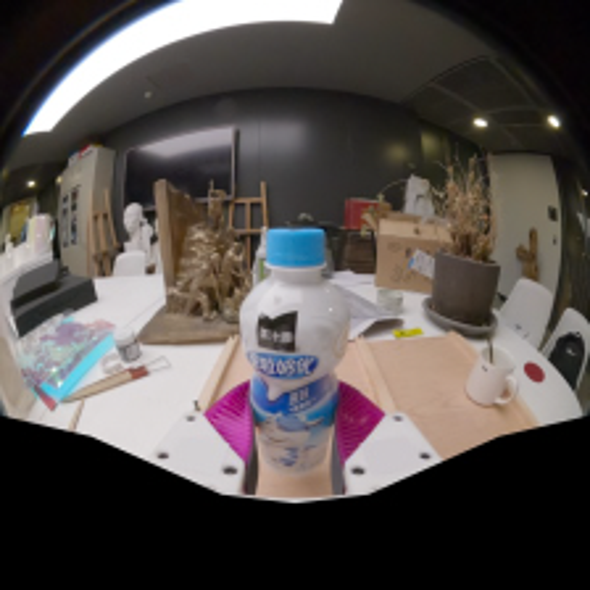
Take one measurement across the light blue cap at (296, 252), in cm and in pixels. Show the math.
Actual span: about 1.5 cm
Opposite edges: (296, 230), (296, 267)
Span in the image = 267 - 230 = 37 px
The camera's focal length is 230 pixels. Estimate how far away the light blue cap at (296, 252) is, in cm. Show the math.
Distance from the camera = focal length * actual span / span in the image = 230 * 1.5 / 37 = 9.3 cm
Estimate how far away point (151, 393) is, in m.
0.31
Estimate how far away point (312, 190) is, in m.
2.36
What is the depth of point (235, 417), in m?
0.10
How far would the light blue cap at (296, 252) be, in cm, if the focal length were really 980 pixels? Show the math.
Distance from the camera = focal length * actual span / span in the image = 980 * 1.5 / 37 = 39.7 cm
